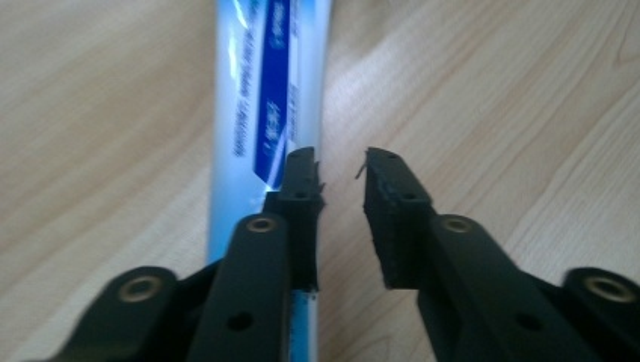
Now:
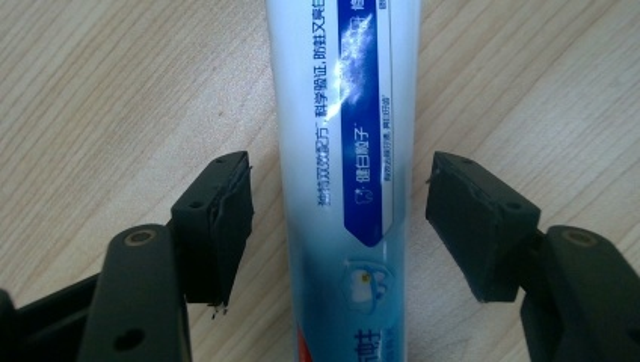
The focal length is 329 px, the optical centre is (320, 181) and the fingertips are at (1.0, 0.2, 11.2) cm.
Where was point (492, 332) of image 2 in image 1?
[414, 328]
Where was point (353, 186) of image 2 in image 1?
[262, 139]
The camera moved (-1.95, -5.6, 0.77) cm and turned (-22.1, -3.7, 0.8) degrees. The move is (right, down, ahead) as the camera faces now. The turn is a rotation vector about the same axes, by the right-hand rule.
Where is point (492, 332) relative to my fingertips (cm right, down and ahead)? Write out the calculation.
Match in image 1: (414, 328)
Lens distortion: small
Without the rotation = (414, 328) rotated by (22.1, 3.7, -0.8) degrees = (429, 192)
Shift in y = 192 - 332 = -140 px
Pixels from centre = 192 - 181 = 11 px
Depth = (focal length * move down - pixels from centre * move ahead) / shift = (329 * (-5.6) - 11 * 0.77) / (-140) = (-1842.4 - 8.47) / (-140) = -1850.87 / (-140) = 13.2 cm
Right of the camera = (x - centre x) * depth / focal length = (492 - 320) * 13.2 / 329 = 6.9 cm
Down from the camera = (y - centre y) * depth / focal length = (332 - 181) * 13.2 / 329 = 6.1 cm
Offset = (right, down, depth) - fingertips = (6.9, 6.1, 13.2) - (1.0, 0.2, 11.2) = (5.9, 5.9, 2.0) cm
If I closed now, would that point be between the fingertips? no
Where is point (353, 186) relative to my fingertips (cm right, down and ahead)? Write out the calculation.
Match in image 1: (262, 139)
Lens distortion: small
Without the rotation = (262, 139) rotated by (22.1, 3.7, -0.8) degrees = (276, -2)
Shift in y = -2 - 186 = -188 px
Pixels from centre = -2 - 181 = -183 px
Depth = (focal length * move down - pixels from centre * move ahead) / shift = (329 * (-5.6) - (-183) * 0.77) / (-188) = (-1842.4 - (-140.91)) / (-188) = -1701.49 / (-188) = 9.1 cm
Right of the camera = (x - centre x) * depth / focal length = (353 - 320) * 9.1 / 329 = 0.9 cm
Down from the camera = (y - centre y) * depth / focal length = (186 - 181) * 9.1 / 329 = 0.1 cm
Offset = (right, down, depth) - fingertips = (0.9, 0.1, 9.1) - (1.0, 0.2, 11.2) = (-0.1, -0.1, -2.1) cm
If I closed now, would that point be between the fingertips? yes
